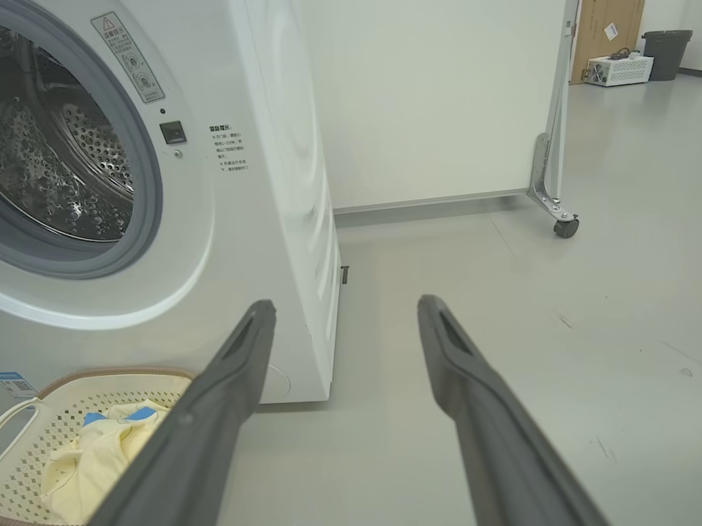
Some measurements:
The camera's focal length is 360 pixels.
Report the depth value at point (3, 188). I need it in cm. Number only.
54.9

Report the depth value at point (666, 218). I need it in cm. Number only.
104.4

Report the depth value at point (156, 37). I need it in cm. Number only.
33.8

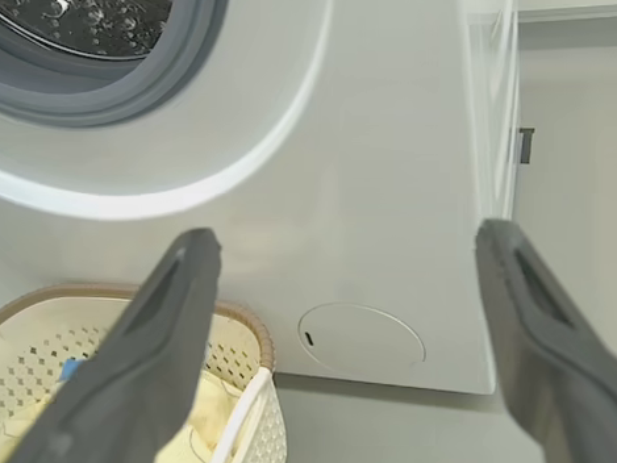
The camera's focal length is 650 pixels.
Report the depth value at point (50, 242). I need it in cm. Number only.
60.7

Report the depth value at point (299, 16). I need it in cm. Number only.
39.7

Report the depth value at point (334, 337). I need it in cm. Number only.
58.2

